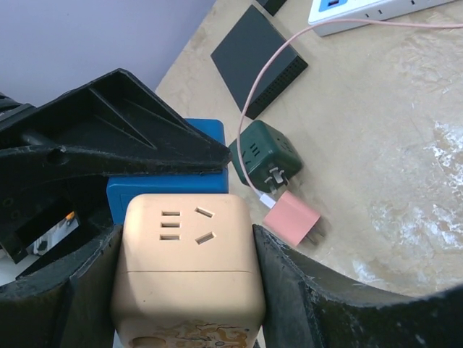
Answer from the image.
- If y increases upward from the bottom of the image, is the y of the blue cube socket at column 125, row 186 minus the y of the beige cube adapter positive or negative?
- Positive.
- Would the blue cube socket get closer to the centre if the camera's view shifted left?
- Yes.
